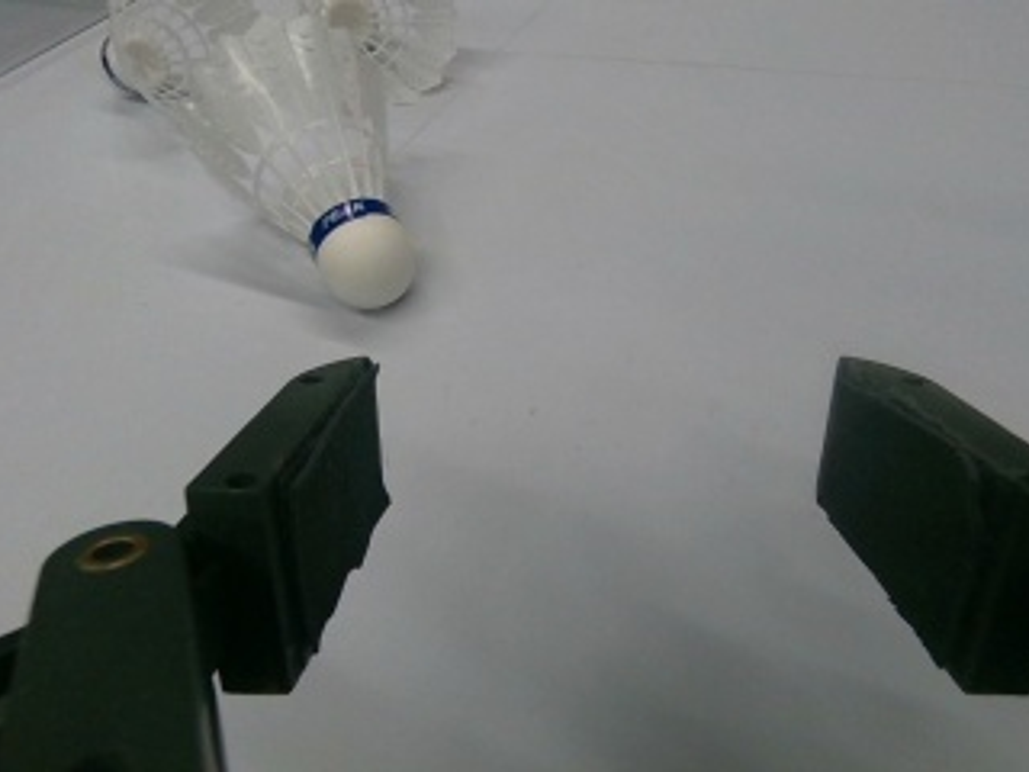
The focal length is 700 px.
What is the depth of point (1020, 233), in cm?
18.4
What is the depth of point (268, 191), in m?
0.191
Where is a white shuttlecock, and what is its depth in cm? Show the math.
Position in the image: (258, 78)
Edge pixels: (225, 179), (359, 45)
Size in the image = √((359 - 225)² + (179 - 45)²) = 190 px
Real size ≈ 5.5 cm
Depth = focal length × real size / size in the image = 700 × 5.5 / 190 = 20.3 cm
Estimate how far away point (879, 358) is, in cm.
16.1
